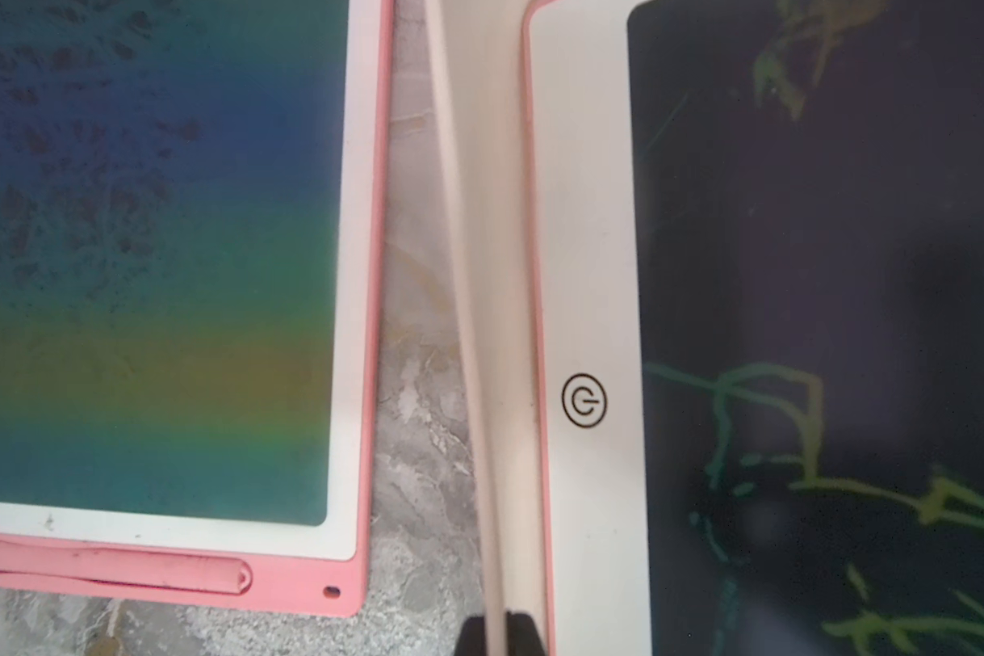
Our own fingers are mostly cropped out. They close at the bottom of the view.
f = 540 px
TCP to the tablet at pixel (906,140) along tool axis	3.6 centimetres
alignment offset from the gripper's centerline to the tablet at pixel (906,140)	7.1 centimetres to the right and 7.3 centimetres up
